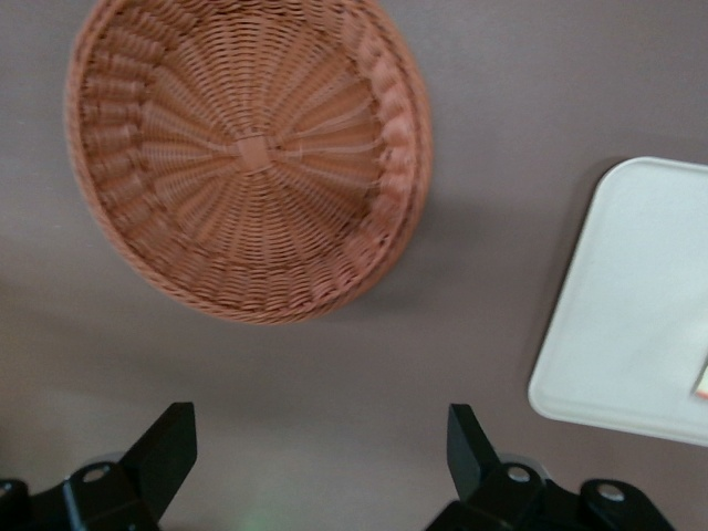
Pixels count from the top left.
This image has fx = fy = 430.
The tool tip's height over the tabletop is 25.9 centimeters.
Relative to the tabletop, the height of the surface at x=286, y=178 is 1.7 centimeters.
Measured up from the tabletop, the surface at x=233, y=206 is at 1.9 centimeters.
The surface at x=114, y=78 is 3.6 centimeters above the tabletop.
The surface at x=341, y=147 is 1.6 centimeters above the tabletop.
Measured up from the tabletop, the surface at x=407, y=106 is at 5.6 centimeters.
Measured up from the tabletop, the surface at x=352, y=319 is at 0.0 centimeters.
